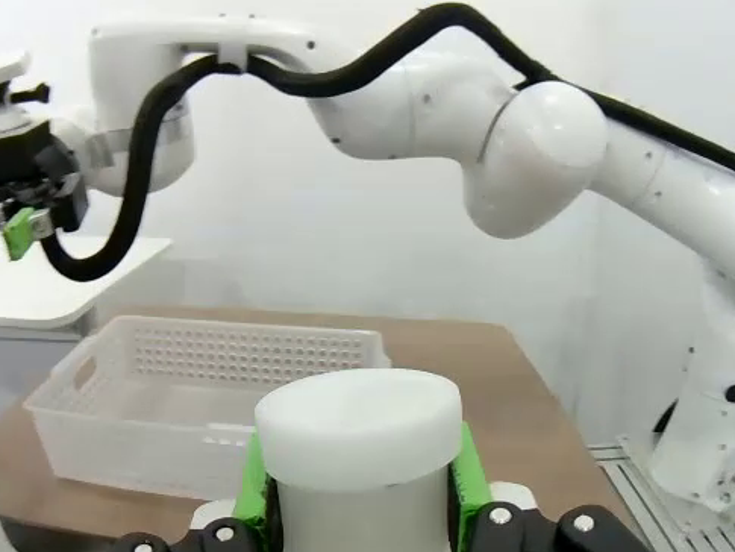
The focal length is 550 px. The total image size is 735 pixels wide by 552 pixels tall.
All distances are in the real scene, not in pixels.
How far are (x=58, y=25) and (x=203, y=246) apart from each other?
77.2 cm

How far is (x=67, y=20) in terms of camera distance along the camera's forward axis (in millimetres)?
1237

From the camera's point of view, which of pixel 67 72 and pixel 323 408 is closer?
pixel 323 408

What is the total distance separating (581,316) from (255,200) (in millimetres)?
910

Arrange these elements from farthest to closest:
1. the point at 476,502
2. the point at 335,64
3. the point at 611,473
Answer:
the point at 611,473
the point at 335,64
the point at 476,502

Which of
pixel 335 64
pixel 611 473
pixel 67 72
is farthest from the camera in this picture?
pixel 67 72

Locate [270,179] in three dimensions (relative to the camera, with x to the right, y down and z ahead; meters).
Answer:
(-0.230, -0.232, 1.287)

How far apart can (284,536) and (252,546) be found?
0.97 inches

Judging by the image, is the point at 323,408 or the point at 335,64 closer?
the point at 323,408

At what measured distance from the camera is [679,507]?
60.0 centimetres

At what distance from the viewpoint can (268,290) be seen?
136.8 cm

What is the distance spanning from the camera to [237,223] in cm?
131.1

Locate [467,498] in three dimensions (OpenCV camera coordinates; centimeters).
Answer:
(2.3, 5.1, 11.7)

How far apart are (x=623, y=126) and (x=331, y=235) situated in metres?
0.904

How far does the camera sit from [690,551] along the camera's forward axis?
0.525 m

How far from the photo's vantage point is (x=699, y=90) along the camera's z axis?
107.8 cm

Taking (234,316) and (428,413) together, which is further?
(234,316)

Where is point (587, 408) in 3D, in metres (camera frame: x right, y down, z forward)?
(0.637, 0.374, 1.466)

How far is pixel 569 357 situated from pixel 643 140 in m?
1.054

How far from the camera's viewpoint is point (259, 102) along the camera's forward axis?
1.235 m

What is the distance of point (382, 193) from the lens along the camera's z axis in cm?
131.7

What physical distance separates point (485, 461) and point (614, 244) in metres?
1.062

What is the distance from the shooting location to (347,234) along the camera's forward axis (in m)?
1.340
